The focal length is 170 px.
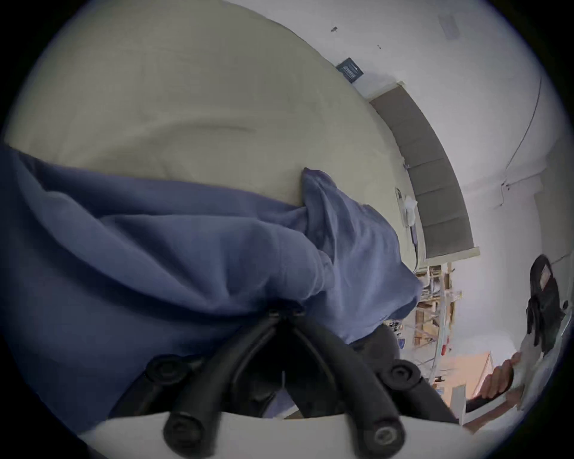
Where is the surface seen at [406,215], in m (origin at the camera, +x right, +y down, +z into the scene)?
(0.467, -0.060, 0.559)

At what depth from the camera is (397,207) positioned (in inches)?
17.97

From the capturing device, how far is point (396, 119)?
0.768 metres

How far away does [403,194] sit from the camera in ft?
1.878

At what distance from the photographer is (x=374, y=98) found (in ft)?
2.847

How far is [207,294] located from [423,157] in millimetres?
1066

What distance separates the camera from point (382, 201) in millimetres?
347

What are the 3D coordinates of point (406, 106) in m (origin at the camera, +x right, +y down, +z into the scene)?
(0.758, -0.786, 0.709)

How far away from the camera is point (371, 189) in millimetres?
311

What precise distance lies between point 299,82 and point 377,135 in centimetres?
44.2

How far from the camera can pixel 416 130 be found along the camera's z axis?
681mm

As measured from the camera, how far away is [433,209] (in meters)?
0.643

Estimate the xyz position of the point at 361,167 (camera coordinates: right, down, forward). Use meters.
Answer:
(0.148, -0.126, 0.302)

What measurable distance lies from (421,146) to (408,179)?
0.238 metres

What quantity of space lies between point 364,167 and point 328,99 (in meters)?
0.168

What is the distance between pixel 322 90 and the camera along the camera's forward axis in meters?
0.287
